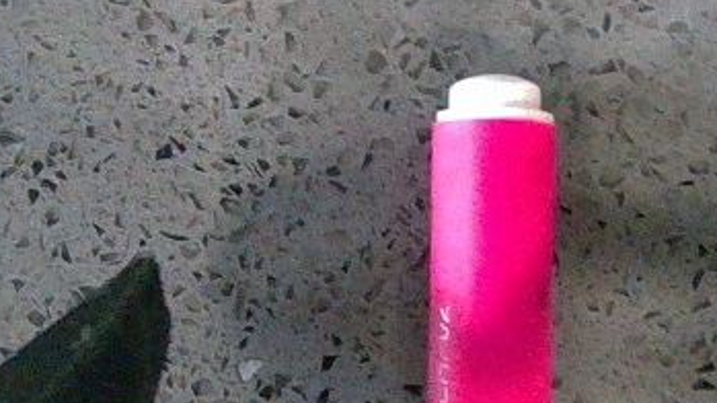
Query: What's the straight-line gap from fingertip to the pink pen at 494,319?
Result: Around 0.8cm, I'd say.
